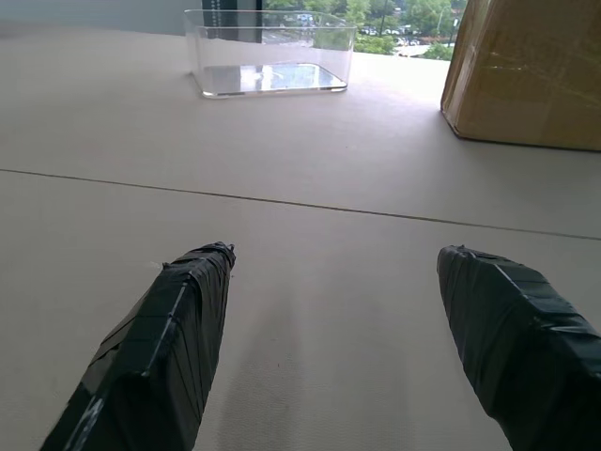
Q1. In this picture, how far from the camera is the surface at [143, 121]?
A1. Around 29.6 cm

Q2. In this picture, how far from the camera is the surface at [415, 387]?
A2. Around 12.4 cm

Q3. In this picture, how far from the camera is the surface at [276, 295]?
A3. Around 15.6 cm

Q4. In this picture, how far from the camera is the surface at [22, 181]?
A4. Around 21.6 cm

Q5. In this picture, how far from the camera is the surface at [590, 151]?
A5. Around 30.4 cm

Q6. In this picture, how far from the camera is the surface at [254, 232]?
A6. Around 19.0 cm

